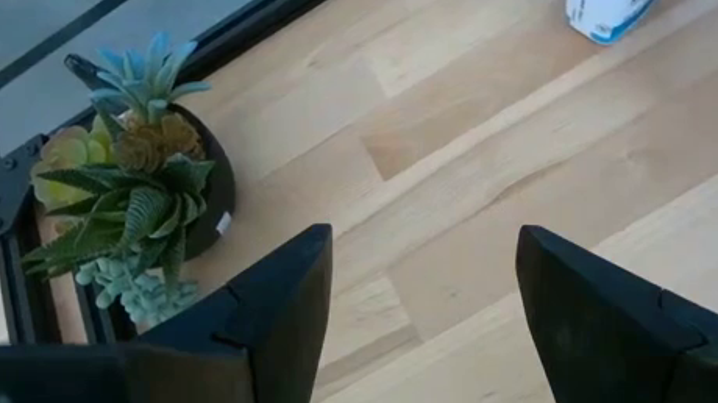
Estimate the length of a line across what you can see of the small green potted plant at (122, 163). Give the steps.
Real size ≈ 10.8 cm
Edge pixels: (55, 134), (231, 211)
Size in pixels = √((231 - 55)² + (211 - 134)²) = 192 px
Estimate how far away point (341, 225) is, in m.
0.315
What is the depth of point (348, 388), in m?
0.283
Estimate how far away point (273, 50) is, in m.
0.372
